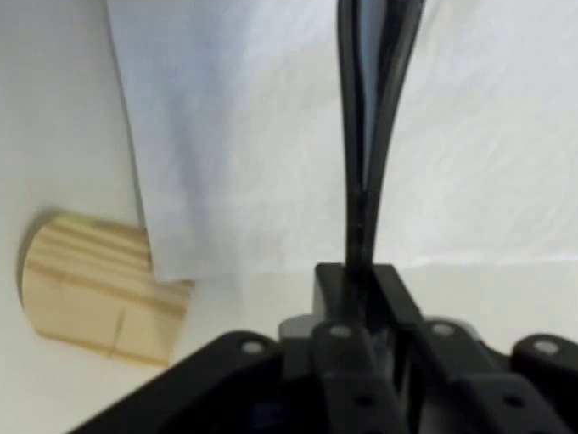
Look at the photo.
Query: depth from camera for the spot at (436,143)
[cm] No need to be exact.
Result: 23
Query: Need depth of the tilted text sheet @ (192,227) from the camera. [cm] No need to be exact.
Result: Not found.
Query: Can you tell how far the spot at (256,98) is from the camera? [cm] No need to be exact.
Result: 22
Query: Locate the white sheet and estimate the distance from the camera (cm).
Result: (508,121), 22 centimetres
